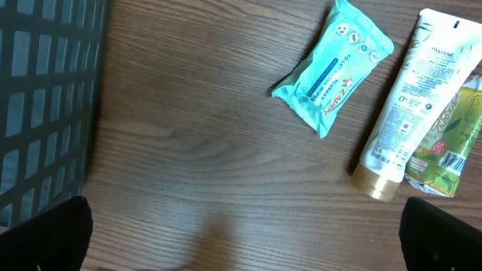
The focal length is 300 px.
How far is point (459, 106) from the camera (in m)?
0.30
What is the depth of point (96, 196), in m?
0.36
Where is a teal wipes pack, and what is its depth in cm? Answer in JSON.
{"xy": [353, 46], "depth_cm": 30.5}
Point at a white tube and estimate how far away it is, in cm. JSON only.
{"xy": [452, 41], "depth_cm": 30.8}
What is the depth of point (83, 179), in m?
0.33
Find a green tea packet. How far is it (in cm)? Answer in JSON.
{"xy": [436, 163], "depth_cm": 30.3}
